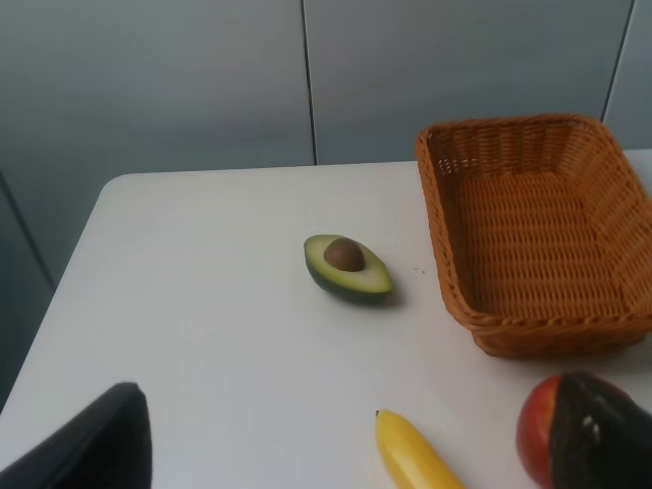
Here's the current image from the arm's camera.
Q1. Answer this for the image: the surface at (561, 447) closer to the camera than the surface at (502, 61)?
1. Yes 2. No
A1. 1.

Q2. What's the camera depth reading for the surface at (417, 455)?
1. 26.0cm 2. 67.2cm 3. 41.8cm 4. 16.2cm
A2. 3.

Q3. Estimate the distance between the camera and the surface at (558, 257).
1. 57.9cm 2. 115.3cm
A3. 1.

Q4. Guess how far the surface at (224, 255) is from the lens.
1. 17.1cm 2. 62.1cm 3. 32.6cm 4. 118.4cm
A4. 2.

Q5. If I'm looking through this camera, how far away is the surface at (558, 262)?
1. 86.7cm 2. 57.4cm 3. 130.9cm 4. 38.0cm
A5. 2.

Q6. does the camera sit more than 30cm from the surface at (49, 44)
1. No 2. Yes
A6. 2.

